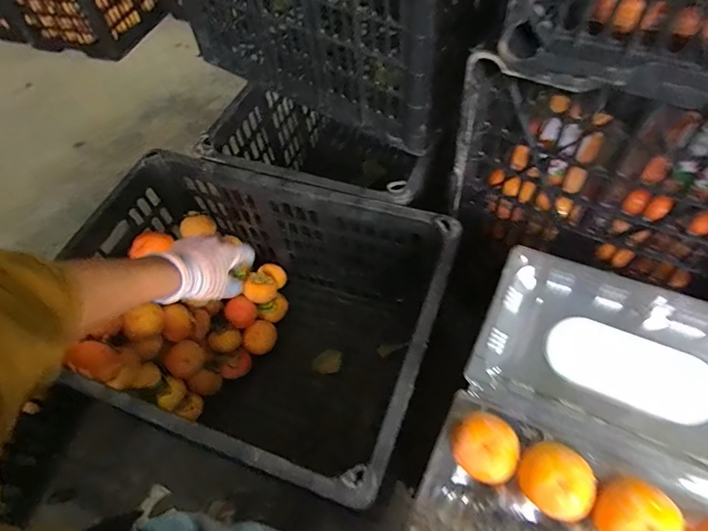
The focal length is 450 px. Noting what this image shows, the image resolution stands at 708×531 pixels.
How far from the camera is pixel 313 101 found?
722 mm

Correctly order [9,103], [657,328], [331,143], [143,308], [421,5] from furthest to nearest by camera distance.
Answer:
[9,103] > [331,143] > [143,308] > [421,5] > [657,328]

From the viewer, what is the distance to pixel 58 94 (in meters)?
1.259

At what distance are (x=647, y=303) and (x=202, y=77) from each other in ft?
3.892

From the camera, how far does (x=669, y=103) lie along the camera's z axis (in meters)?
0.394

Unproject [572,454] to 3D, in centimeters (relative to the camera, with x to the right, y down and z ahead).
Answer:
(18.0, 15.6, 36.4)

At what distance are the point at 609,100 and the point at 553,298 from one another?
0.642 feet

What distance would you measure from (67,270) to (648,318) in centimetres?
50.6

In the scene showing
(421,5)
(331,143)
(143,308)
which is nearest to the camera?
(421,5)

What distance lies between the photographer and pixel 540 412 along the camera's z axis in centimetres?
42.1

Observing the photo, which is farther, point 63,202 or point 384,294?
point 63,202

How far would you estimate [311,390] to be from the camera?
776 mm

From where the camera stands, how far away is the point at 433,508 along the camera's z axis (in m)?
0.410

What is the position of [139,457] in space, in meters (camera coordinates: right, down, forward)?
(-0.342, 0.308, 0.718)

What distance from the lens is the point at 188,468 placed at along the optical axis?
72.5 centimetres

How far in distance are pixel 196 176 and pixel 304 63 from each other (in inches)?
9.29

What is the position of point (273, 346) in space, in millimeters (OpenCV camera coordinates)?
(-140, 140, 775)

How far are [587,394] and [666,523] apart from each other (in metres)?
0.114

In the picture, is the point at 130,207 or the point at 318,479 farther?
the point at 130,207

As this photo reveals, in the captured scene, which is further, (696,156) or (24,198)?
(24,198)

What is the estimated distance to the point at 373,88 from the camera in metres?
0.613

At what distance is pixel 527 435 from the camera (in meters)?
0.396

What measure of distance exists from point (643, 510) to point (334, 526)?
17.54 inches
